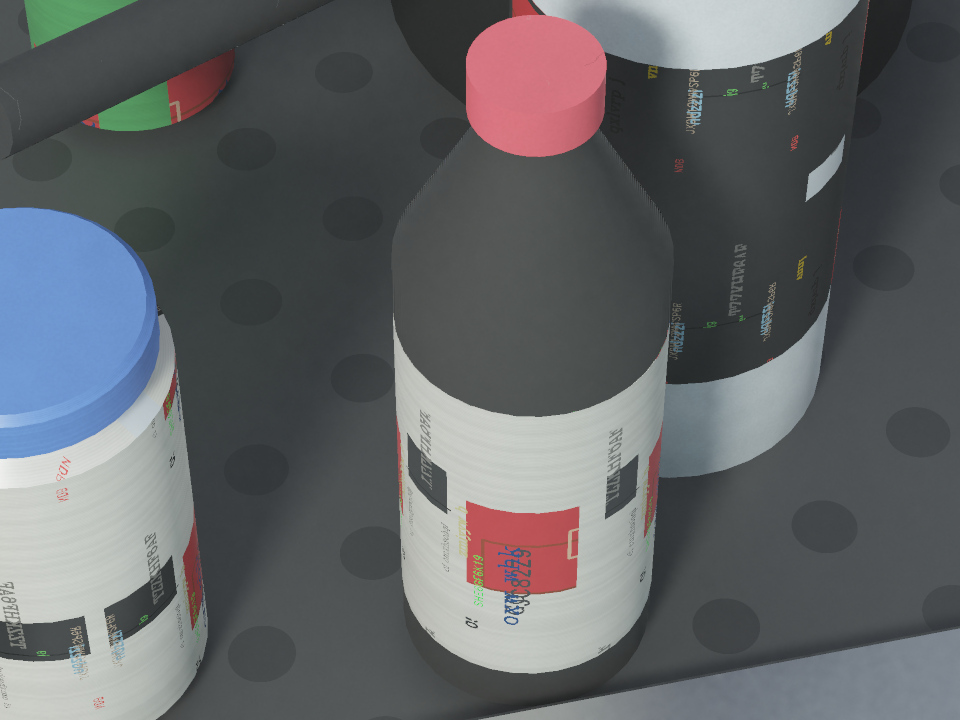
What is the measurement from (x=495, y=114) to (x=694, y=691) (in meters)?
0.191

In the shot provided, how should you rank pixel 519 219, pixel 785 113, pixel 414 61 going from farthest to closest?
pixel 414 61, pixel 785 113, pixel 519 219

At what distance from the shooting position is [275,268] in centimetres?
87.2

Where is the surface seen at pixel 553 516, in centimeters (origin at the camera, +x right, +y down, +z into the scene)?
(1.7, 3.7, 71.5)

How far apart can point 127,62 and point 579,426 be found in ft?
0.530

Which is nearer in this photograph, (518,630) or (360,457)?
(518,630)

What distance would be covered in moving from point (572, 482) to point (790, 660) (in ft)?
0.323

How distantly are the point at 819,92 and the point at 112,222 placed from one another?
0.809ft

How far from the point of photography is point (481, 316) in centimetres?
66.8

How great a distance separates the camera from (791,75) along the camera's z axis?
0.714 meters

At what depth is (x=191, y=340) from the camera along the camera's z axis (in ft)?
2.805

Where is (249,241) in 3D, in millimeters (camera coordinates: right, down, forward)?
(-67, -34, 879)

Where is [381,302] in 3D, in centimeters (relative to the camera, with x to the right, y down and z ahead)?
(-2.8, -1.6, 86.4)

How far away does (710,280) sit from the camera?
2.500 ft

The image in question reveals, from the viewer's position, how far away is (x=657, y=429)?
2.372 feet

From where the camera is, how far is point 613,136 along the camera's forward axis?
28.66 inches

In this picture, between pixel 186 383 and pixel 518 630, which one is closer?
pixel 518 630

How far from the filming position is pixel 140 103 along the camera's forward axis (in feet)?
2.923

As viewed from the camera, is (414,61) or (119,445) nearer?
(119,445)

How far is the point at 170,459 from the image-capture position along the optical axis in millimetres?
709

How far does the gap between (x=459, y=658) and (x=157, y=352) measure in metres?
0.129

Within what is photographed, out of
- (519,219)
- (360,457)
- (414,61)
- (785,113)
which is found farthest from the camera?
(414,61)

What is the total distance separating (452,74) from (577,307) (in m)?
0.256
